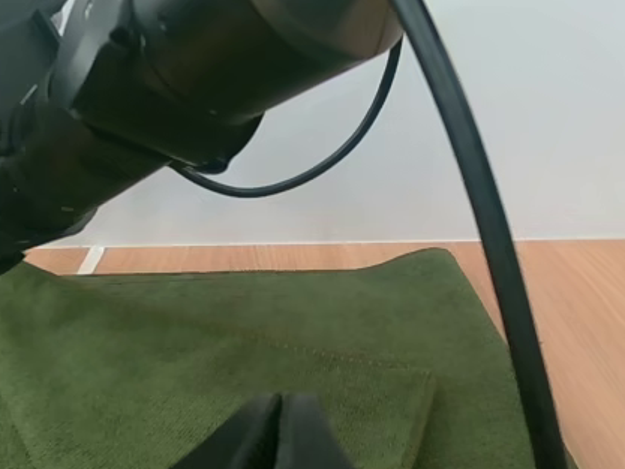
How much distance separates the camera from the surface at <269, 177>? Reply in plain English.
Its depth is about 0.47 metres.
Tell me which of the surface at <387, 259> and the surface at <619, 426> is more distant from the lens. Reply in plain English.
That would be the surface at <387, 259>.
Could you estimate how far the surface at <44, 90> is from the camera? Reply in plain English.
Depth: 0.24 metres.
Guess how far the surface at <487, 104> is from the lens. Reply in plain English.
It's about 0.45 metres away.
